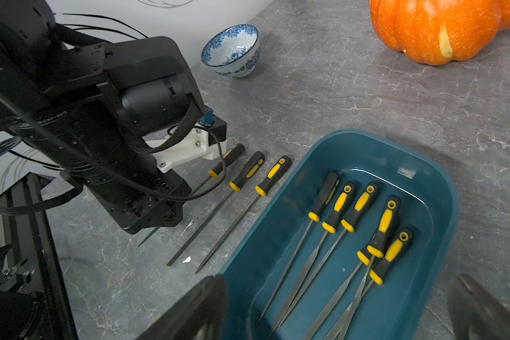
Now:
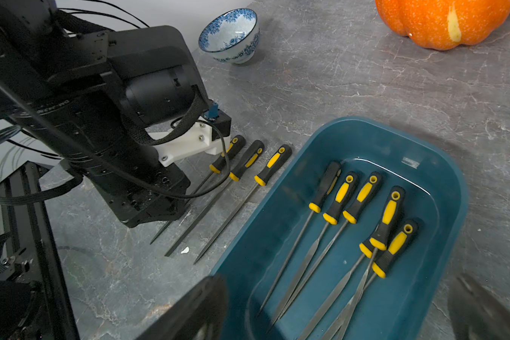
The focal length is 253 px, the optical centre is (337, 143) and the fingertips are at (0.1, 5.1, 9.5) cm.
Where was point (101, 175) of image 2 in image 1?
[101, 184]
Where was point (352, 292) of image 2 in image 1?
[351, 298]
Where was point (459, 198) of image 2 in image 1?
[451, 208]
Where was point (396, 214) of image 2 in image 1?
[393, 222]
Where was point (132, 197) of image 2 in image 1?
[132, 204]
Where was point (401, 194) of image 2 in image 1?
[397, 203]
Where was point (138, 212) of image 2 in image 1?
[139, 218]
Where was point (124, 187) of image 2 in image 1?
[124, 195]
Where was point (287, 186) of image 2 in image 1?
[287, 196]
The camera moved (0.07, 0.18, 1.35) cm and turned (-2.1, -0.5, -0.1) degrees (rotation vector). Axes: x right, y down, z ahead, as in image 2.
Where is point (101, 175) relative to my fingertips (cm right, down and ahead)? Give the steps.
Same point in image 1: (101, 184)
Lens distortion: small
With the camera's turn undone = (101, 184) rotated by (2.1, 0.5, 0.1) degrees = (106, 174)
Parallax in x = 106 − 101 = 5 px, too small to triangulate
Depth by eye ≈ 22.9 cm
Right of the camera = (x − centre x) × depth / focal length = (101 − 337) × 22.9 / 253 = -21.4 cm
Down from the camera = (y − centre y) × depth / focal length = (175 − 143) × 22.9 / 253 = 2.9 cm
From the fingertips = (right, down, depth) − fingertips = (-21.4, 2.9, 22.9) − (0.1, 5.1, 9.5) = (-21.5, -2.2, 13.4) cm
If I closed now, would that point be between the fingertips? no
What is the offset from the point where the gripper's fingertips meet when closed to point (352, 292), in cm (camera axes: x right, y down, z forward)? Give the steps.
Same point in image 1: (351, 298)
Lens distortion: small
With the camera's turn undone = (351, 298) rotated by (2.1, 0.5, 0.1) degrees = (353, 286)
Parallax in y = 286 − 292 = -6 px, too small to triangulate
Depth by eye ≈ 24.9 cm
Right of the camera ≈ 1.6 cm
Down from the camera ≈ 13.7 cm
From the fingertips = (right, down, depth) − fingertips = (1.6, 13.7, 24.9) − (0.1, 5.1, 9.5) = (1.5, 8.6, 15.4) cm
If I closed now, would that point be between the fingertips? no
